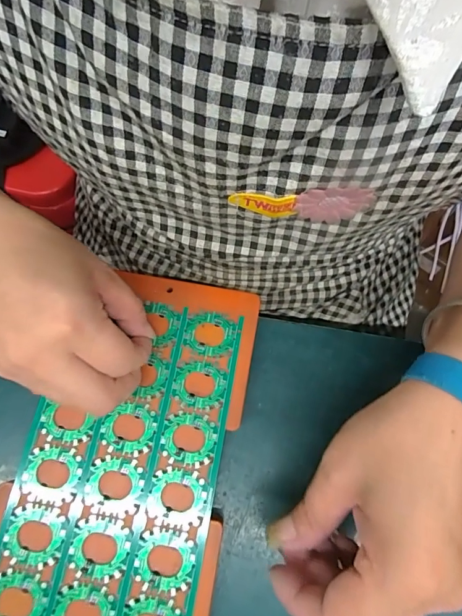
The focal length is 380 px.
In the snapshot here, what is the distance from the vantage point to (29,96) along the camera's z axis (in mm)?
190

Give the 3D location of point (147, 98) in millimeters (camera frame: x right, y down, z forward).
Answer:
(-33, -85, 153)

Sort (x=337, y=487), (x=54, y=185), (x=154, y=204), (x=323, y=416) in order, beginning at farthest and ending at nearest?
(x=54, y=185) > (x=323, y=416) > (x=154, y=204) > (x=337, y=487)

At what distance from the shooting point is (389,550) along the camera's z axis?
15.3cm

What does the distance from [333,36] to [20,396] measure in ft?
0.904

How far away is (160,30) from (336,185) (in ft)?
0.314

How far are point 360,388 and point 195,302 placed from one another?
12.9cm

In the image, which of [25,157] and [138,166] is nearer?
[138,166]

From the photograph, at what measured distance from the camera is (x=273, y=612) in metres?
0.237

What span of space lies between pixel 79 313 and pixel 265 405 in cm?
14.3

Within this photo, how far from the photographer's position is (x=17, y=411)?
0.874 ft

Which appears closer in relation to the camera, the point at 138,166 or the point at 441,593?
the point at 441,593

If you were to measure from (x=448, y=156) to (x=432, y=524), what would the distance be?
0.508ft

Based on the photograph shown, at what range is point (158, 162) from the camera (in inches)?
7.53

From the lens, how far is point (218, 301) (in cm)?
27.0

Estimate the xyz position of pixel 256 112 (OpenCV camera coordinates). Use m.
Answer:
(0.010, -0.074, 0.141)

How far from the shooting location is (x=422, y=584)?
0.477 ft

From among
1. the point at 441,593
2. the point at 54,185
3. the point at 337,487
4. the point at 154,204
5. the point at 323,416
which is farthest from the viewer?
the point at 54,185

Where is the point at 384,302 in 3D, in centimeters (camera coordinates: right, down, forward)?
(14.6, -0.6, 36.0)

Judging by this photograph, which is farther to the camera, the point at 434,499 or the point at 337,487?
the point at 337,487

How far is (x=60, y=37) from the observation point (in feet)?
0.512

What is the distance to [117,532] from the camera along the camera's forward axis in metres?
0.233

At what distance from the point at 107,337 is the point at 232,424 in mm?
102
